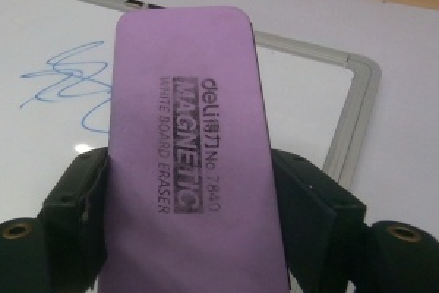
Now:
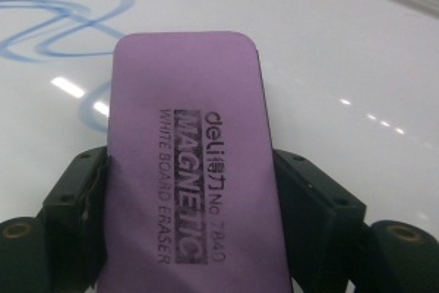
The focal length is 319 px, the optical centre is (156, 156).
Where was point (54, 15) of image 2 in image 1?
[67, 76]
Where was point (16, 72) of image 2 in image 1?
[46, 107]
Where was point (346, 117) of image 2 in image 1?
hidden
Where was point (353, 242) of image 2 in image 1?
on the gripper
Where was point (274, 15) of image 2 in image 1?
hidden
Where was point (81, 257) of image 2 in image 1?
on the gripper
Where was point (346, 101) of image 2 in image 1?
hidden
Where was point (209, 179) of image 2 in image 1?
moved
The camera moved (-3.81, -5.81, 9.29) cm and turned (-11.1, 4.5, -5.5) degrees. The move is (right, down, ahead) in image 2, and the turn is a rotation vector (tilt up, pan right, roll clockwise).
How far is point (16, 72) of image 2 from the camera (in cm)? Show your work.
Same point in image 1: (46, 107)
Lens distortion: small
With the camera's turn undone = (46, 107) rotated by (11.1, -4.5, 5.5) degrees = (19, 26)
Parallax in y = 26 - 72 = -46 px
Pixels from centre = 26 - 156 = -130 px
Depth = (focal length × move down - pixels from centre × move ahead) / parallax = (319 × (-5.81) - (-130) × 9.29) / (-46) = (-1853.39 - (-1207.7)) / (-46) = -645.69 / (-46) = 14.0 cm
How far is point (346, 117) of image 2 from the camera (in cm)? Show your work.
Same point in image 1: hidden, so can't triangulate
Estimated depth ≈ 13.5 cm
